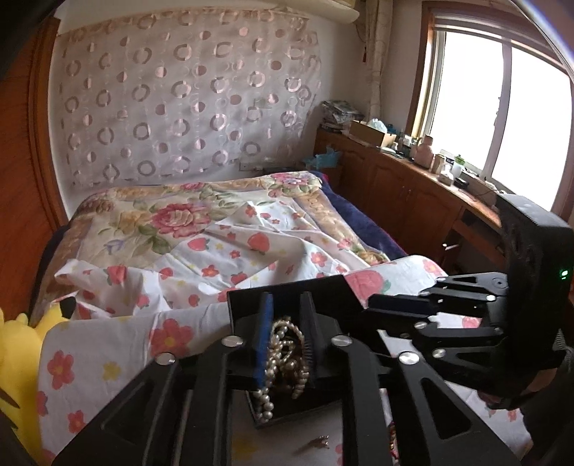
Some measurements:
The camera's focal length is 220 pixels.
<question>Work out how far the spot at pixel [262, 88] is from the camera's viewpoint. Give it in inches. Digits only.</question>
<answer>59.1</answer>
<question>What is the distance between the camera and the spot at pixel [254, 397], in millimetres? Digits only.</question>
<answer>153</answer>
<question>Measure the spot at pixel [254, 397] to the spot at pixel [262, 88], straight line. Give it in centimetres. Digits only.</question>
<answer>197.0</answer>
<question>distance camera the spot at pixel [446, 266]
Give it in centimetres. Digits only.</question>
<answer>91.9</answer>
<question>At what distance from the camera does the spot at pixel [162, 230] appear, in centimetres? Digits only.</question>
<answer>76.5</answer>
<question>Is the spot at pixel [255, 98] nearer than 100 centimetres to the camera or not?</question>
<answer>No</answer>
